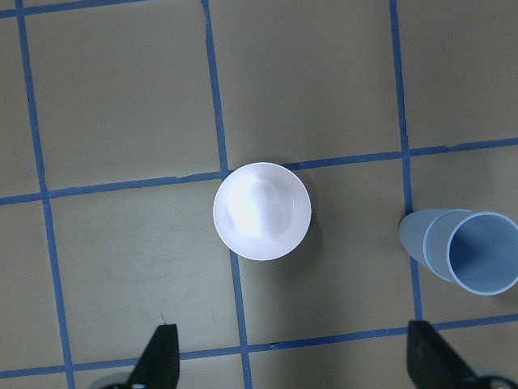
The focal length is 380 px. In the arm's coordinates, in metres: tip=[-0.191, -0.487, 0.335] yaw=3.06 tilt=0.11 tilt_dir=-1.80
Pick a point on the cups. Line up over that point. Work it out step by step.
Cups: pixel (466, 256)
Where the gripper would land: (269, 236)
Gap right in the image ≈ 0.229 m
Gap up in the image ≈ -0.019 m
Image right, in the arm's axes = (cos(yaw), sin(yaw)) = (cos(3.06), sin(3.06)) = (-0.997, 0.082)
Image up, in the arm's axes = (-sin(yaw), cos(yaw)) = (-0.082, -0.997)
Move = gap right × image right + gap up × image up = 0.229 × (-0.997, 0.082) + (-0.019) × (-0.082, -0.997) = (-0.227, 0.038) m
Goal = tip + move = (-0.191, -0.487) + (-0.227, 0.038) = (-0.418, -0.449) m
Distance to move = √((-0.227)² + 0.038²) = 0.230 m
Already lined up (within 0.02 m)? 0.230 ≥ 0.02, so no
